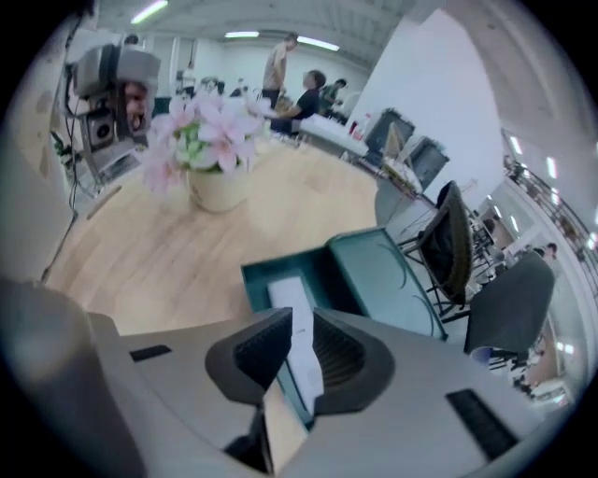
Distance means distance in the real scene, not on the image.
Input: How far apart, point to point, are the point at 426,243 and the point at 234,222?
Output: 749 millimeters
Input: In this picture, how far from the camera is the point at 364,302?
Output: 165 millimeters
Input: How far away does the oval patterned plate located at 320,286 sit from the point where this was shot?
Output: This image doesn't seem to have an oval patterned plate in it.
Input: For this image, determine the depth of the container located at 374,272.
Output: 198 millimeters
